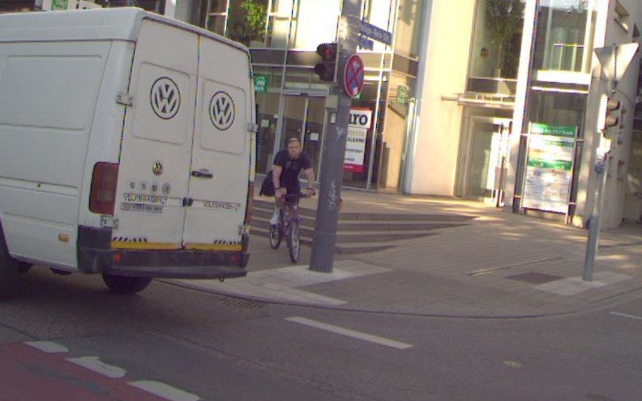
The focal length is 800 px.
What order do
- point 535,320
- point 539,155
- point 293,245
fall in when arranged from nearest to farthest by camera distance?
1. point 535,320
2. point 293,245
3. point 539,155

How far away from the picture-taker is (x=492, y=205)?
25504 mm

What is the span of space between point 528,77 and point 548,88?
1234 millimetres

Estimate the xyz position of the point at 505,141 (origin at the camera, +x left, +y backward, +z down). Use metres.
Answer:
(-6.12, -26.13, -1.88)

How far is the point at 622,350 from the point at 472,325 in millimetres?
1648

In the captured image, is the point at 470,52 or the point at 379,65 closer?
the point at 379,65

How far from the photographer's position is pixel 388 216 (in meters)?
16.7

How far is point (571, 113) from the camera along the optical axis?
2777cm

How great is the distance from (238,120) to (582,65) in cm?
1822

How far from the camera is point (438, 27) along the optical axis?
81.2 feet

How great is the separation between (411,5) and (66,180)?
18.7 meters

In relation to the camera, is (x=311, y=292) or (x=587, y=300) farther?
(x=587, y=300)

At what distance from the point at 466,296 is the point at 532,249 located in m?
6.76

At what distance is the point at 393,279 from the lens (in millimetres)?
11632

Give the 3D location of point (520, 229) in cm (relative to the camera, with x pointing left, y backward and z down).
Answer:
(-488, -1940, 68)

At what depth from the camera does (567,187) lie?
22.5m

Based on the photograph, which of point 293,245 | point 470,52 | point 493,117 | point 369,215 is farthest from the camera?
point 493,117

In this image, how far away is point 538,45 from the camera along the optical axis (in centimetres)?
2410

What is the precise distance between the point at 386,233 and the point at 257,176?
825cm

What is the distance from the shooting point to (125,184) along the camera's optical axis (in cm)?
616

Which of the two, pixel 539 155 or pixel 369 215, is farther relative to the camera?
pixel 539 155

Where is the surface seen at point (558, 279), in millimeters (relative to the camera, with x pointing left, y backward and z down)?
(-4059, -13515, 1282)

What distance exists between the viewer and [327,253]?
11460mm
